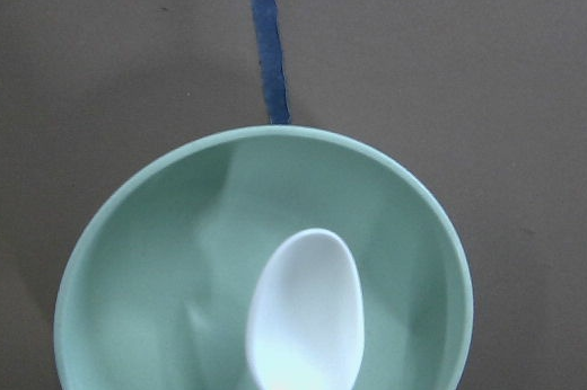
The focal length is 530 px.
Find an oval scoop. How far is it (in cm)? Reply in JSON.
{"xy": [306, 346], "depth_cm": 15.2}
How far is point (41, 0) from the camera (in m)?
0.190
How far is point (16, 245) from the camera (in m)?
0.206
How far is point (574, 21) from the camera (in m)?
0.220
